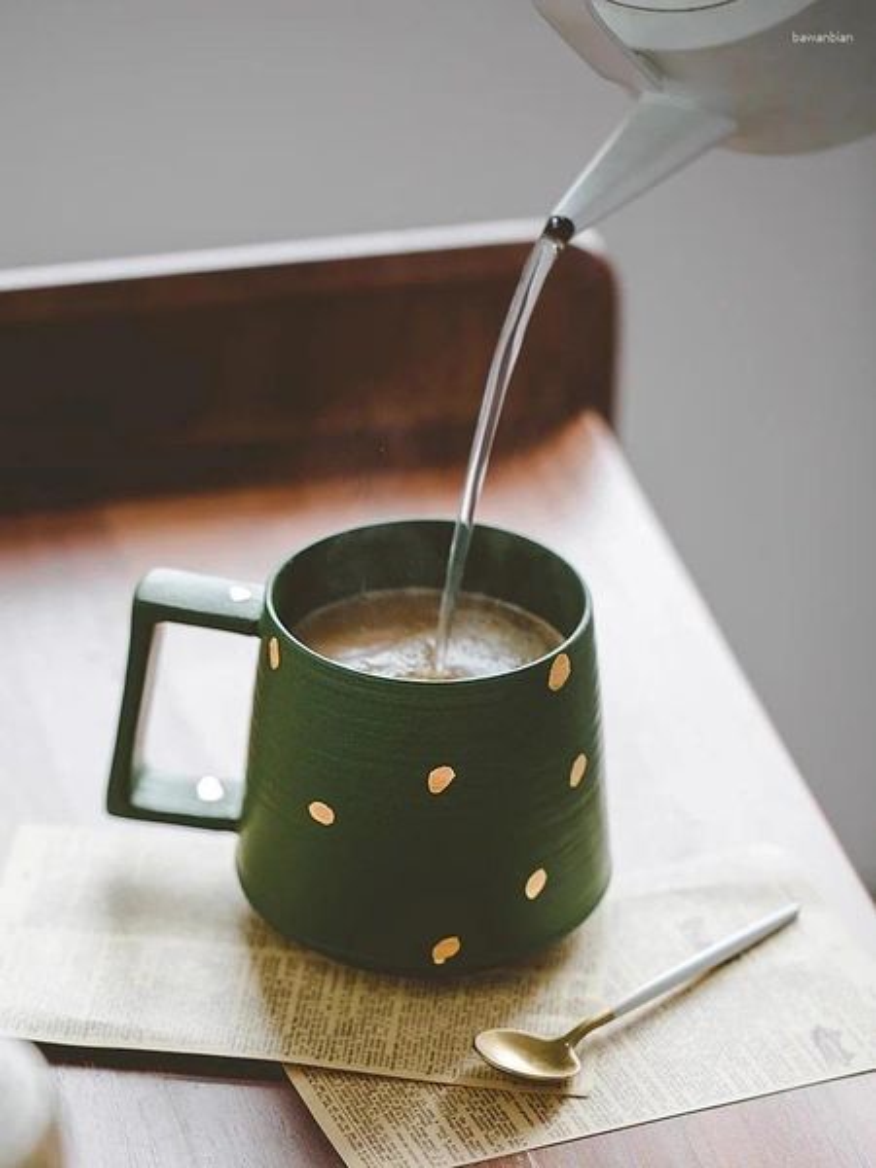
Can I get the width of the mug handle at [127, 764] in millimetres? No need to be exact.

38

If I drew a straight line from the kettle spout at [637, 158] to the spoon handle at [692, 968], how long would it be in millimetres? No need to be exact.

203

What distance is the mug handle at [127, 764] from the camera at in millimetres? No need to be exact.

707

